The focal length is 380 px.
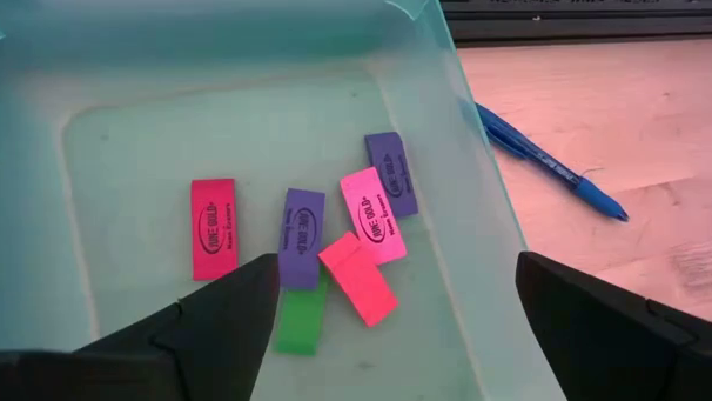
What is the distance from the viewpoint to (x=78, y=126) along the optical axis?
0.615 feet

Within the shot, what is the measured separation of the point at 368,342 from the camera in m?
0.195

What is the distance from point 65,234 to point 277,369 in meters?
0.116

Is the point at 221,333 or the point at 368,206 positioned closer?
the point at 221,333

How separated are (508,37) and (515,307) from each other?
176 millimetres

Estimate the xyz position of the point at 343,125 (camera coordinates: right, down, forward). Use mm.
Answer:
(-7, -43, 219)

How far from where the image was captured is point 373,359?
0.193 meters

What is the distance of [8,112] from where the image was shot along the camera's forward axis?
0.557 ft

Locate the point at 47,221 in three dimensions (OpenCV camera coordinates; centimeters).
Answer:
(-14.1, 1.0, 17.5)

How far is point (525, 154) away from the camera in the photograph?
0.787 ft

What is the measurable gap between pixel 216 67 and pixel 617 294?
204 millimetres

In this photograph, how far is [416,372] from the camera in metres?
0.197

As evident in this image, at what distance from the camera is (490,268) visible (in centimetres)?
22.0

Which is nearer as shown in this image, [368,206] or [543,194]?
[368,206]

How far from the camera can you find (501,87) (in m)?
0.251

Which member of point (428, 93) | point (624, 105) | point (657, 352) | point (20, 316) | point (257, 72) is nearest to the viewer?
point (657, 352)

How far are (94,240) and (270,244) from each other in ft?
0.262

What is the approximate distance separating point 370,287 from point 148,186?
0.394 feet

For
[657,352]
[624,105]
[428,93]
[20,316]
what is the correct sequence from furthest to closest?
[624,105], [428,93], [20,316], [657,352]

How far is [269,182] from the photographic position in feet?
0.663

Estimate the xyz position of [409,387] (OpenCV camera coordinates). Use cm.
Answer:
(2.8, 9.7, 19.4)

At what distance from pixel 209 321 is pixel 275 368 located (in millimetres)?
129

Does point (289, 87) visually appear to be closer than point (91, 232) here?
No
